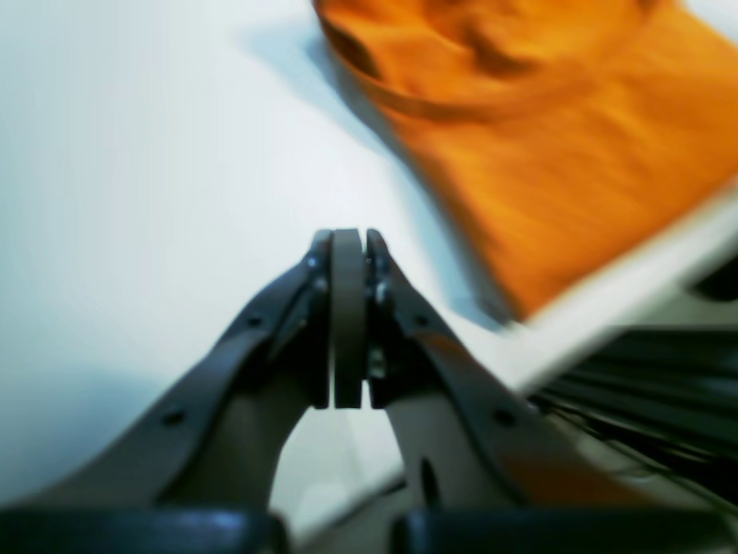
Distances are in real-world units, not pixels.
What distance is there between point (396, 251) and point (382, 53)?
4.60 inches

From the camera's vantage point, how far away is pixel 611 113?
0.252 meters

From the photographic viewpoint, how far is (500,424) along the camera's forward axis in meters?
0.063

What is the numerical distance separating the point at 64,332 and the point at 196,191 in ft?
0.342

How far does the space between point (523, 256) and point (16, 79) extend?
313 mm

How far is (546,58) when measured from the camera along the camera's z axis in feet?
0.818

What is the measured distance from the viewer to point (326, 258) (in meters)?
0.106

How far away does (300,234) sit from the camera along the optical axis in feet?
0.768

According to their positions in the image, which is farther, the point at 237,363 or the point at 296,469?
the point at 296,469

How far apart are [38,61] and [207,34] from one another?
103 millimetres

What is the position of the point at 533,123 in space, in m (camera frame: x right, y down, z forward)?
(0.096, -0.090, 0.251)

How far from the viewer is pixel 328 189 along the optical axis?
0.783 feet

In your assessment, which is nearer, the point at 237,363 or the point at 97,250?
the point at 237,363

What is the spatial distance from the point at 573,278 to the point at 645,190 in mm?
69

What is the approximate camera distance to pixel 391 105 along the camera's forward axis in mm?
245

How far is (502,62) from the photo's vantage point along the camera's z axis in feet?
0.824

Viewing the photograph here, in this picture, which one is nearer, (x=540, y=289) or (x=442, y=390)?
(x=442, y=390)

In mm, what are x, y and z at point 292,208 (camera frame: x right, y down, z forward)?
(-44, -39, 236)

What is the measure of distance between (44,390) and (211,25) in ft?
0.755

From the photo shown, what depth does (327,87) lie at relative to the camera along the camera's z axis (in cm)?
24.7

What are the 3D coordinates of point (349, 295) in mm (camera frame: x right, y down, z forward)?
(-5, 4, 96)
